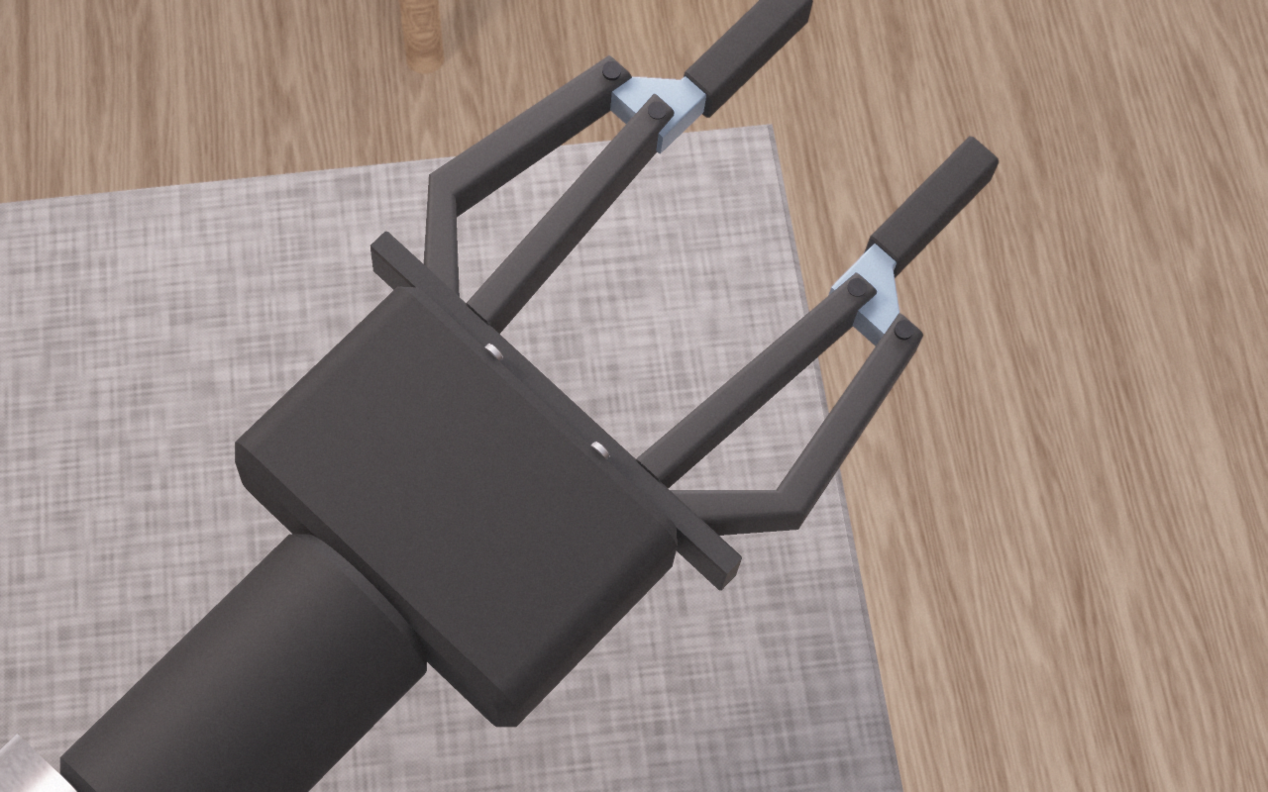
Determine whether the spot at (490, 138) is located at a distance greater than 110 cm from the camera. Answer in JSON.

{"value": false}

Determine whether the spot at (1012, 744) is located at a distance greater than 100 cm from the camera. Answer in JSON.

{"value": true}

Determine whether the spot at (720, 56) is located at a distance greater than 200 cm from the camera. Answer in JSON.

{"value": false}

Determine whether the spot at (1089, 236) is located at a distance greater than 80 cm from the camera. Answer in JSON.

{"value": true}

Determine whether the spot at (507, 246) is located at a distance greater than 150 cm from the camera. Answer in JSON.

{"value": false}

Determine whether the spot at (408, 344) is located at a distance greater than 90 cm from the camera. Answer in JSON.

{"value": false}

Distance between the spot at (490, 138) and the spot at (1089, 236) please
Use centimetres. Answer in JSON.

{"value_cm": 132.5}

